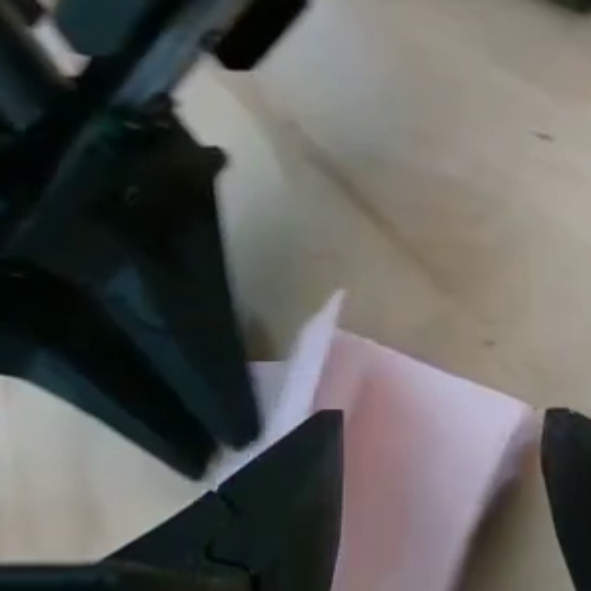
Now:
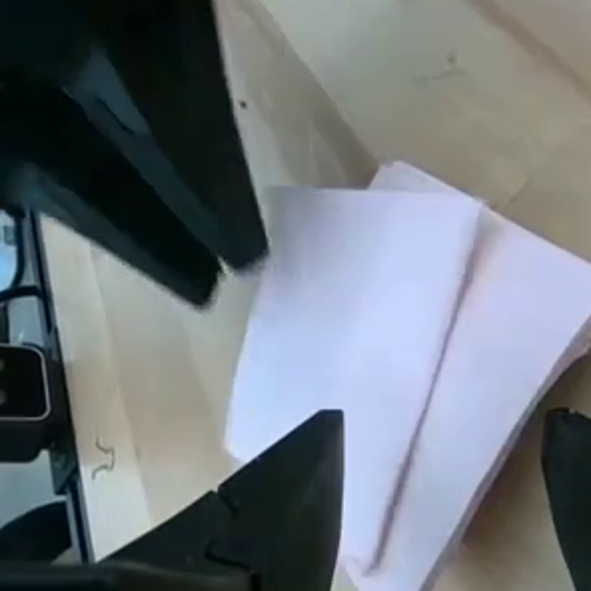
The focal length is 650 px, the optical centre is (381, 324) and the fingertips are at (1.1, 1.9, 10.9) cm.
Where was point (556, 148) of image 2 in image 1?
[416, 329]
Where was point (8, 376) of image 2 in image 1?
out of view
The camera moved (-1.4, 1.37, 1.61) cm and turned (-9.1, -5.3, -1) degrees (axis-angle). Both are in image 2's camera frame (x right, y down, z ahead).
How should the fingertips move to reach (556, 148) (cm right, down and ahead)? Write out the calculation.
Same point in image 1: (416, 329)
Lens distortion: small
Corrected for the turn = (416, 329) rotated by (9.1, 5.3, 1) degrees = (478, 226)
Parallax in x = 478 − 556 = -78 px
Pixels from centre = 478 − 381 = 97 px
Depth = (focal length × move right − pixels from centre × move ahead) ÷ parallax = (650 × (-1.4) − 97 × 1.61) ÷ (-78) = (-910 − 156.17) ÷ (-78) = -1066.17 ÷ (-78) = 13.7 cm
Right of the camera = (x − centre x) × depth ÷ focal length = (556 − 381) × 13.7 ÷ 650 = 3.7 cm
Down from the camera = (y − centre y) × depth ÷ focal length = (148 − 324) × 13.7 ÷ 650 = -3.7 cm
Offset = (right, down, depth) − fingertips = (3.7, -3.7, 13.7) − (1.1, 1.9, 10.9) = (2.6, -5.6, 2.8) cm
Is that point where the fingertips would close? no
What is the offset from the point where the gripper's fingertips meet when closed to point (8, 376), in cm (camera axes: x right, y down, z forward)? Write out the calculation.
Same point in image 1: out of view, so can't triangulate
Depth ≈ 28.3 cm
Right of the camera ≈ -16.4 cm
Down from the camera ≈ 2.3 cm
Offset = (right, down, depth) − fingertips = (-16.4, 2.3, 28.3) − (1.1, 1.9, 10.9) = (-17.5, 0.4, 17.4) cm
Is that point where the fingertips would close? no
